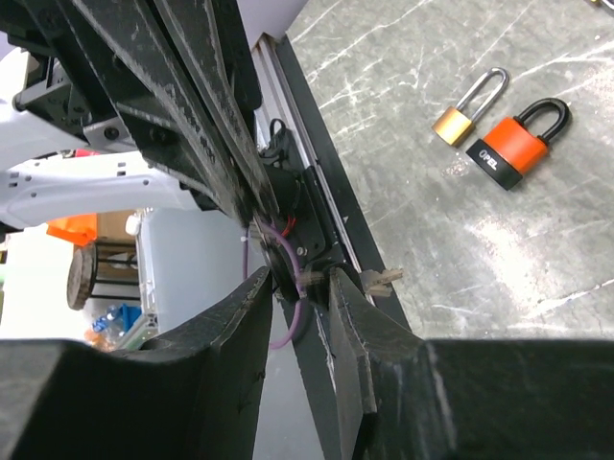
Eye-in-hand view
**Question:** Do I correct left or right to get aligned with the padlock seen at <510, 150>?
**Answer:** right

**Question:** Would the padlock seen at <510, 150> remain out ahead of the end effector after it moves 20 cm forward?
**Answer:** no

